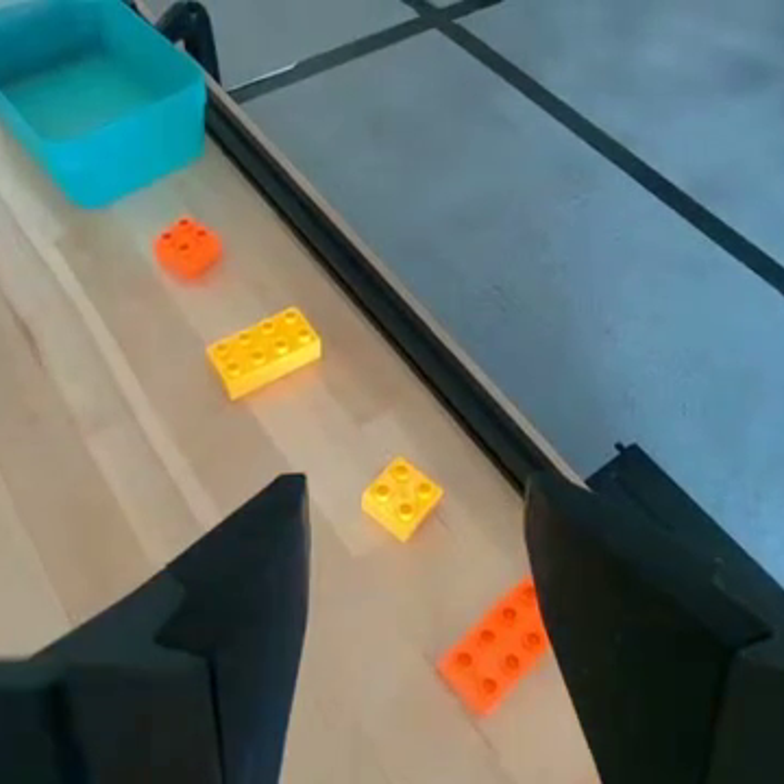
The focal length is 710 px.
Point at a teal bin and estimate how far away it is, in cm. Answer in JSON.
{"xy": [92, 88], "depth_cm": 59.2}
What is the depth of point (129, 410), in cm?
43.7
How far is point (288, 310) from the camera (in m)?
0.459
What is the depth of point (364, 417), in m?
0.442
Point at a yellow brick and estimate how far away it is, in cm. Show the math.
Pixel: (277, 347)
Endpoints: (219, 374), (311, 328)
Span in the image = √((311 - 219)² + (374 - 328)²) = 103 px
Physical span ≈ 6.4 cm
Depth = focal length · physical span / span in the image = 710 · 6.4 / 103 = 44.1 cm
